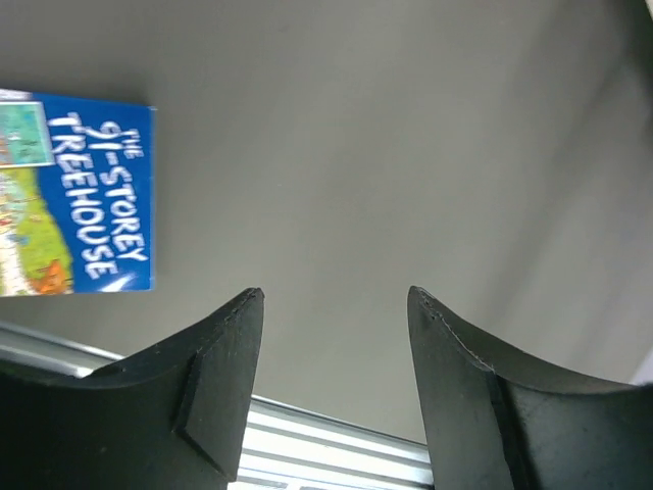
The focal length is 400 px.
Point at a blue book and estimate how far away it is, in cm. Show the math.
Position in the image: (76, 155)
Endpoints: (77, 98), (77, 292)
Span in pixels = 292 - 98 = 194 px
Real span ~ 13.0 cm
Depth = focal length * real span / span in pixels = 400 * 13.0 / 194 = 26.8 cm
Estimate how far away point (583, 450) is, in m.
0.048
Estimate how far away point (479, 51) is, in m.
0.376
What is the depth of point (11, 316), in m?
0.292
